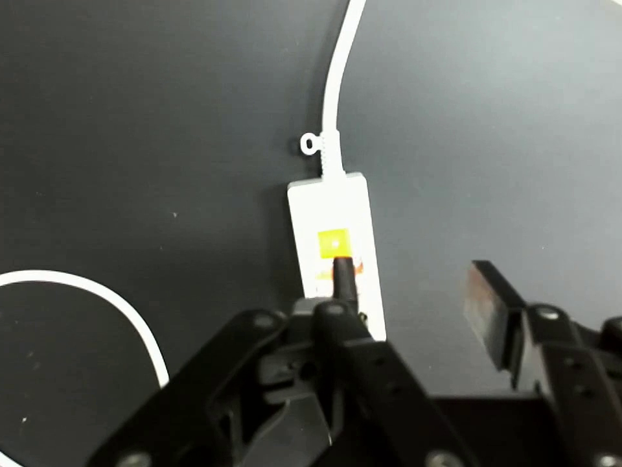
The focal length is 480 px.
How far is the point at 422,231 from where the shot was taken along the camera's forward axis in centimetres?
34.0

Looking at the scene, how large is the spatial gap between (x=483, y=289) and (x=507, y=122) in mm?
212

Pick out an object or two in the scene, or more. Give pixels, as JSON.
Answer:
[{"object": "thin white cable", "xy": [40, 276]}, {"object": "cord", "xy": [336, 71]}]

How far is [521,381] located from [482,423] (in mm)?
42

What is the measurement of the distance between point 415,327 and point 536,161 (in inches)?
5.81

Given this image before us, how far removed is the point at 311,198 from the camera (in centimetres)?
32.2

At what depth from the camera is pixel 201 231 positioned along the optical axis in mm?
338

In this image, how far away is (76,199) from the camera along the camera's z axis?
0.33m

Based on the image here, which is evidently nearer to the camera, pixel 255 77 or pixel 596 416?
pixel 596 416

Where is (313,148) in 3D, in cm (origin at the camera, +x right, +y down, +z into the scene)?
(0.2, -5.8, 32.4)

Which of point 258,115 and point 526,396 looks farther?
point 258,115

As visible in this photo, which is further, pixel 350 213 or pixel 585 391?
pixel 350 213

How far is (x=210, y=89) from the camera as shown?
31.6 centimetres

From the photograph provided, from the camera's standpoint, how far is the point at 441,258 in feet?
1.13

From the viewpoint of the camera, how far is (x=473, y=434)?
85 mm

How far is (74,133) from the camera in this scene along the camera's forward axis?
0.32 metres

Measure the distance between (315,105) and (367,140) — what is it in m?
0.04

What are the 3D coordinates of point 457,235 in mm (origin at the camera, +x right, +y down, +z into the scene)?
(106, 1, 341)
